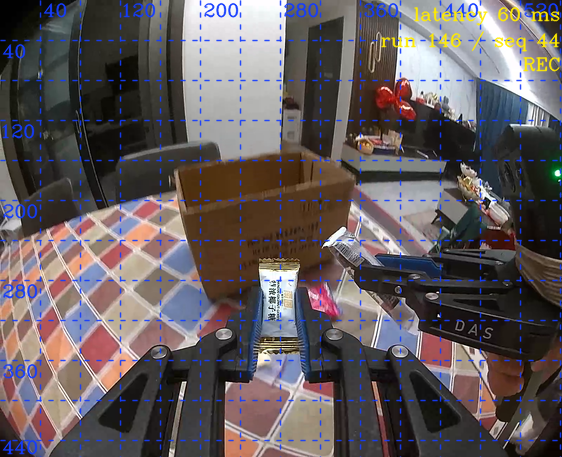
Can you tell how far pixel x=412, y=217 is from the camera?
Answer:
1793 millimeters
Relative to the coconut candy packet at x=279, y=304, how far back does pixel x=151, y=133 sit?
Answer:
1052 millimeters
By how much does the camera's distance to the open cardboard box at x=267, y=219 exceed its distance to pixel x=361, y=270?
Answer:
109 millimeters
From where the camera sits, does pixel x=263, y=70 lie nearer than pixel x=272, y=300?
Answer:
no
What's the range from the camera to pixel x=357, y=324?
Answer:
272 millimeters
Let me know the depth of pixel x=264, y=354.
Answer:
236 millimeters
